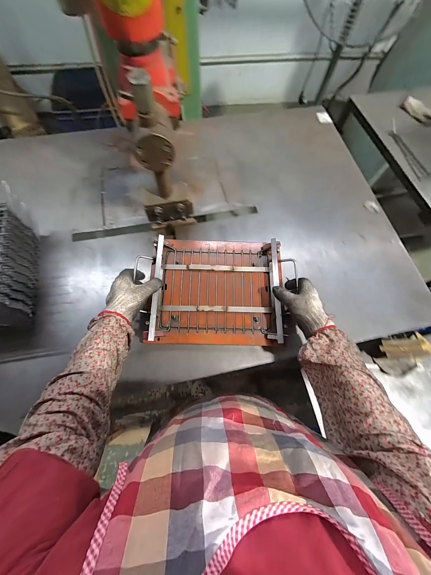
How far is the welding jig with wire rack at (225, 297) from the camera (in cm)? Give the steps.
Edges: (134, 268), (296, 268)
Physical size ~ 36.3 cm
Size in pixels = 296 - 134 = 162 px
Focal length ~ 230 px
Depth = focal length * physical size / size in pixels = 230 * 36.3 / 162 = 51.5 cm
